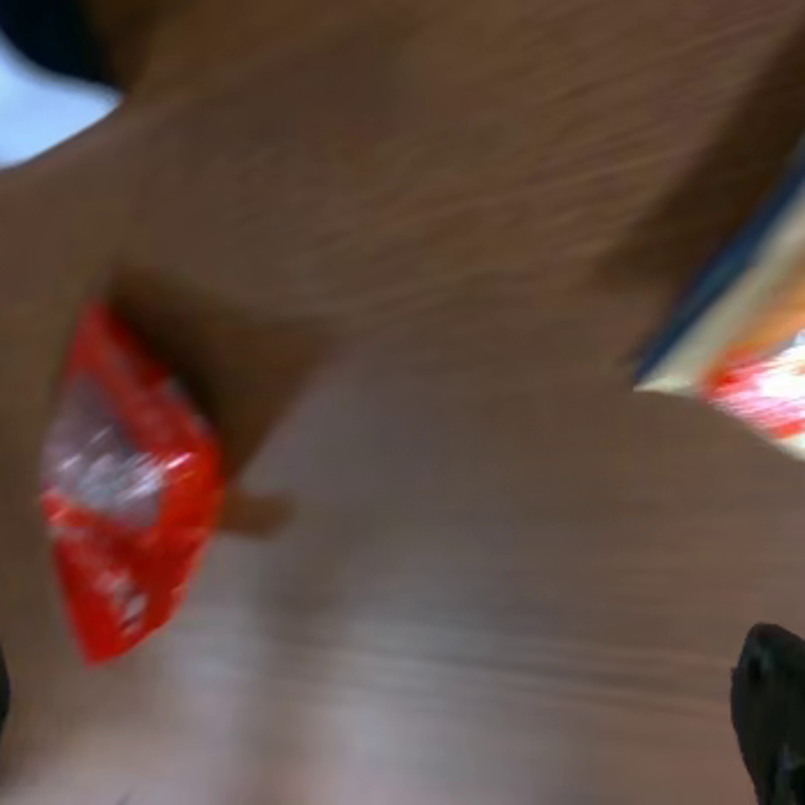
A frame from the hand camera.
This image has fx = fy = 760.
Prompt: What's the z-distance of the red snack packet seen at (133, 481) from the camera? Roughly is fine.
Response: Around 0.33 m.

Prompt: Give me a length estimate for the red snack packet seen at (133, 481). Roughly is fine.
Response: Somewhere around 0.16 m.

